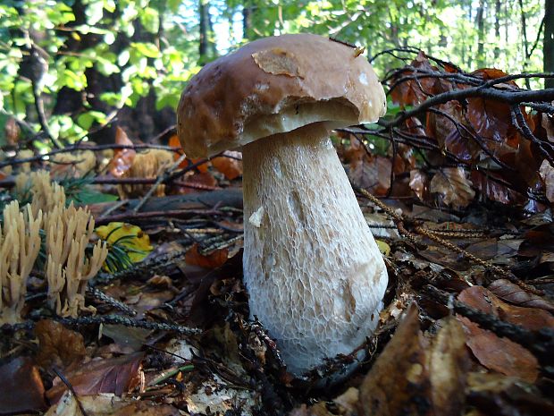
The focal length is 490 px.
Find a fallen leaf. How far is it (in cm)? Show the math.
Position in the image: (101, 377)
Edges: (46, 392), (140, 367)
Span in the image = √((140 - 46)² + (392 - 367)²) = 97 px
Real span ≈ 4.4 cm
Depth = focal length × real span / span in the image = 490 × 4.4 / 97 = 22.2 cm
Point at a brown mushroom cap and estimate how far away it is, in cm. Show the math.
Position in the image: (277, 93)
Edges: (177, 114), (372, 72)
Span in the image = √((372 - 177)² + (114 - 72)²) = 199 px
Real span ≈ 8.3 cm
Depth = focal length × real span / span in the image = 490 × 8.3 / 199 = 20.4 cm
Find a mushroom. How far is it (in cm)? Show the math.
Position in the image: (295, 187)
Edges: (265, 39), (327, 356)
Span in the image = √((327 - 265)² + (356 - 39)²) = 323 px
Real span ≈ 14.7 cm
Depth = focal length × real span / span in the image = 490 × 14.7 / 323 = 22.3 cm
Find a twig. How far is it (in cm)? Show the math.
Position in the image: (446, 243)
Edges: (356, 188), (542, 293)
Span in the image = √((542 - 356)² + (293 - 188)²) = 214 px
Real span ≈ 11.7 cm
Depth = focal length × real span / span in the image = 490 × 11.7 / 214 = 26.8 cm
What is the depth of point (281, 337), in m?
0.229
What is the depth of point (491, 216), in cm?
35.2
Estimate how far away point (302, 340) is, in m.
0.226
